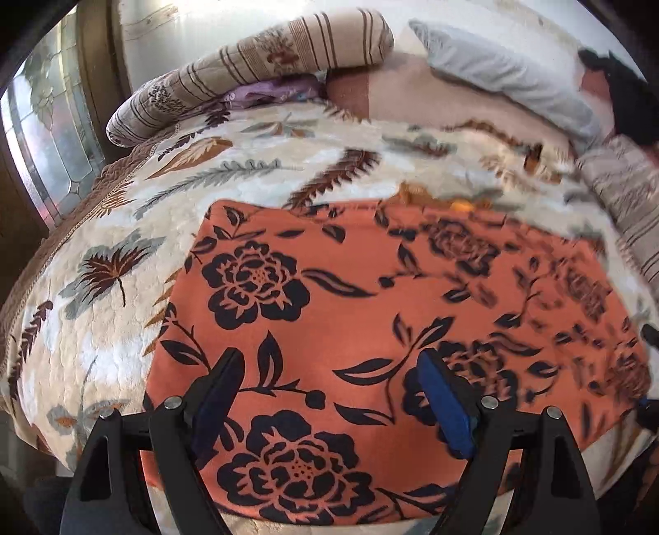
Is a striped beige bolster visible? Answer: yep
